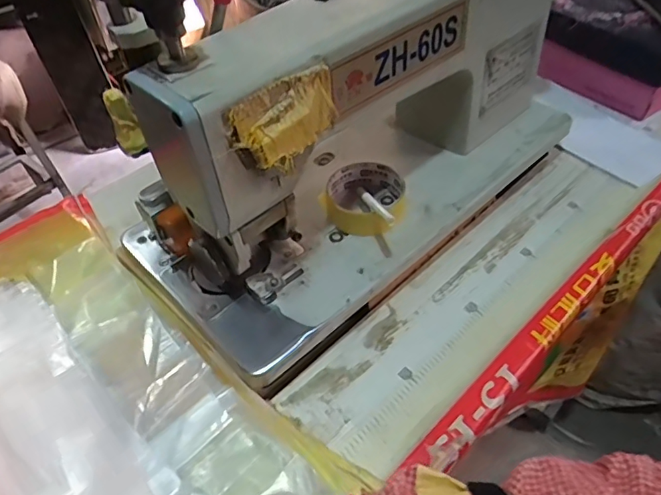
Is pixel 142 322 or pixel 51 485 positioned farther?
pixel 142 322

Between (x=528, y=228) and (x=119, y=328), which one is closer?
(x=119, y=328)

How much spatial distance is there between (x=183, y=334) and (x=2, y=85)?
127.6 cm

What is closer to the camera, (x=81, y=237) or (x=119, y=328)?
(x=119, y=328)

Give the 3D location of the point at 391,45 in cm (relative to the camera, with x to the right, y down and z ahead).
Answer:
(4.9, -16.3, 41.7)

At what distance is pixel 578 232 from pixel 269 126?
1.298 ft

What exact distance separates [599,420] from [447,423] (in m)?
0.983

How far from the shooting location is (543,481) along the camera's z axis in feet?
0.986

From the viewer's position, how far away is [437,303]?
0.516 m

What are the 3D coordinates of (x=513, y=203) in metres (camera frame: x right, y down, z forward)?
(0.217, -0.053, 0.612)

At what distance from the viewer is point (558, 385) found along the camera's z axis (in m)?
0.977

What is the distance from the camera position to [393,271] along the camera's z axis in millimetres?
495

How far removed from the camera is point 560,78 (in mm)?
852

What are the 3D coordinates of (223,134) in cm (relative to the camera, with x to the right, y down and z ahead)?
(-7.1, -7.5, 34.5)

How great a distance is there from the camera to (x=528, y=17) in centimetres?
53.0

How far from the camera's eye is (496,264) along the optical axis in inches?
21.66

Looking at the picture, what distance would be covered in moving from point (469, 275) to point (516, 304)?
0.056 m

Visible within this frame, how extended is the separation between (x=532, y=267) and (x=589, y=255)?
0.067 metres

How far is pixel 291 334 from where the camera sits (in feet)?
1.454

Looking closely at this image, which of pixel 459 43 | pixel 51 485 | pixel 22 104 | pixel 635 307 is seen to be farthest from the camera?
pixel 22 104

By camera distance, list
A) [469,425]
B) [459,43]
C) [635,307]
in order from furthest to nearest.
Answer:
[635,307] > [459,43] > [469,425]

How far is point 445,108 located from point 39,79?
1904 millimetres

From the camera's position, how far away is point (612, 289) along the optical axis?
774mm
